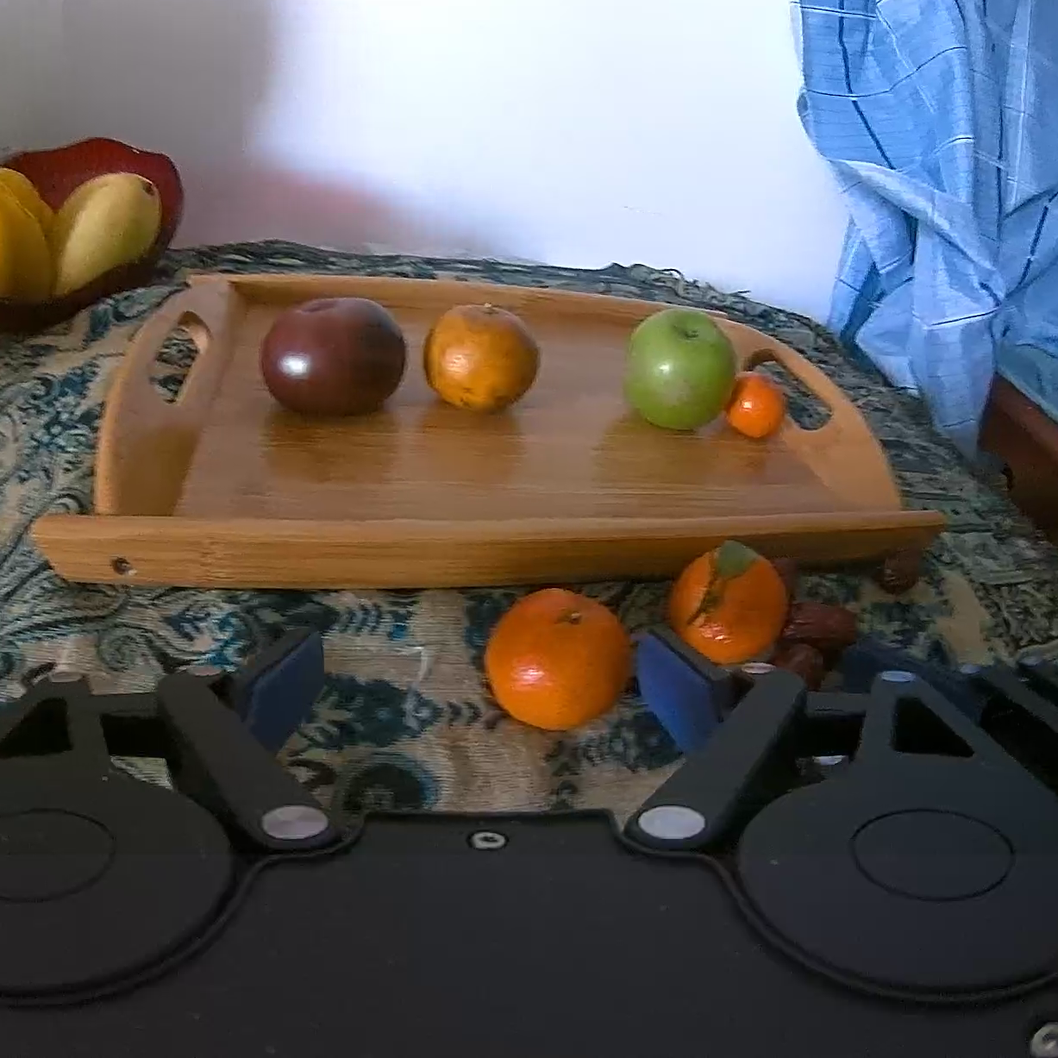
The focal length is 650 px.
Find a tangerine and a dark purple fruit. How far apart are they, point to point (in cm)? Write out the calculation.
Tangerine: at (559, 654), depth ≈ 16.9 cm
Dark purple fruit: at (328, 355), depth ≈ 26.0 cm
Difference in the image plane ≈ 13.1 cm
Depth difference = 26.0 − 16.9 = 9.1 cm
Straight-line distance = √(difference in the image plane² + depth difference²) = √(13.1² + 9.1²) = 16.0 cm
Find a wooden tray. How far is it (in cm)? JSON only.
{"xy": [219, 487], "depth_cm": 23.3}
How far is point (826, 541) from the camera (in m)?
0.240
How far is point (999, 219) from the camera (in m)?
0.573
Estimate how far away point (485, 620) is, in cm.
20.8
